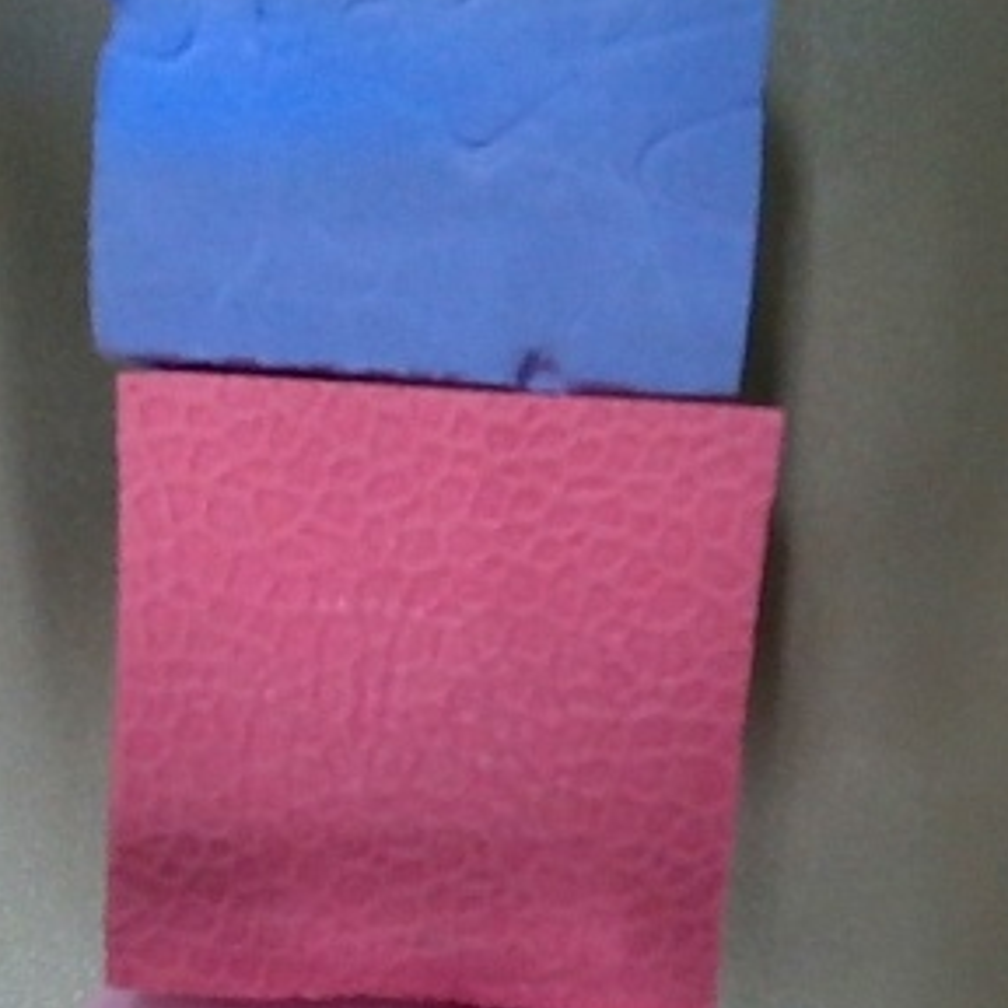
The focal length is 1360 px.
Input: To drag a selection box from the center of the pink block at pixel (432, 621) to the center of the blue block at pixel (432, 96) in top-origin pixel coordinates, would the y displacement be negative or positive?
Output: Negative.
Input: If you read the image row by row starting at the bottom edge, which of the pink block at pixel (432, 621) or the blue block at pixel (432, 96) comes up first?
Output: The pink block.
